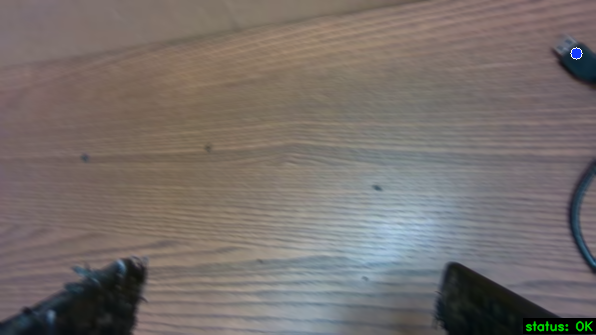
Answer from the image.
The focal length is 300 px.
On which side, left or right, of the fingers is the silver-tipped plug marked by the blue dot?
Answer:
right
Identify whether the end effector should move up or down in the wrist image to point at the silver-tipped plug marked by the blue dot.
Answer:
up
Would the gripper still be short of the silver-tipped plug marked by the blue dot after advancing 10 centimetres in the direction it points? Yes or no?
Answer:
yes
